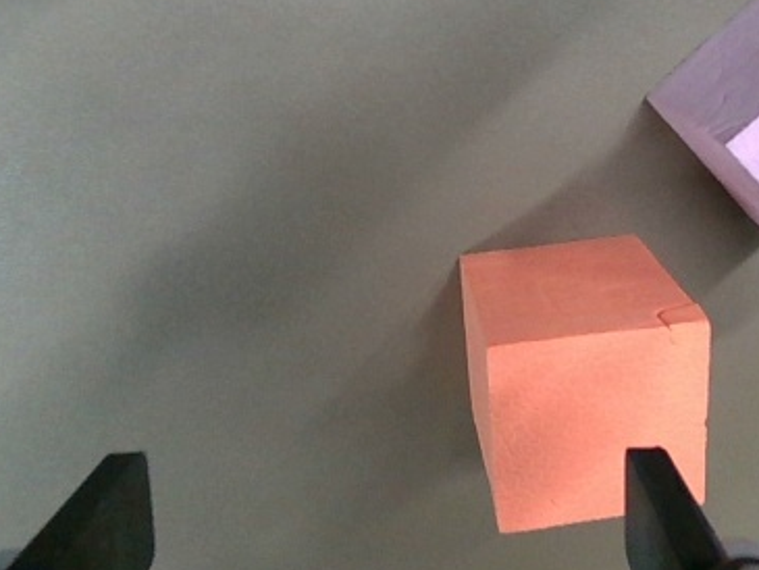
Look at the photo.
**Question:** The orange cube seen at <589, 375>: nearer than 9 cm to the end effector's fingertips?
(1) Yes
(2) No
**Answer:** (1)

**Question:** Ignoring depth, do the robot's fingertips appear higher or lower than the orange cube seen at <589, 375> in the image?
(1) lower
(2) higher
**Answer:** (1)

